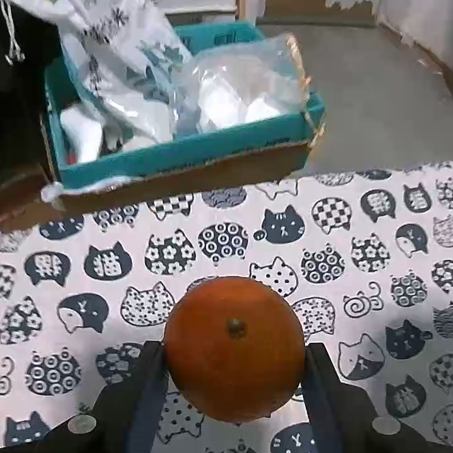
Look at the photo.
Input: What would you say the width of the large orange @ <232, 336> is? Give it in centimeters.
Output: The span of the large orange @ <232, 336> from edge to edge is 4.1 centimeters.
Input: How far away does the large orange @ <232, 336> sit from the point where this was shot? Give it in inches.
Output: Along the camera's viewing axis, the large orange @ <232, 336> is 4.0 inches out.
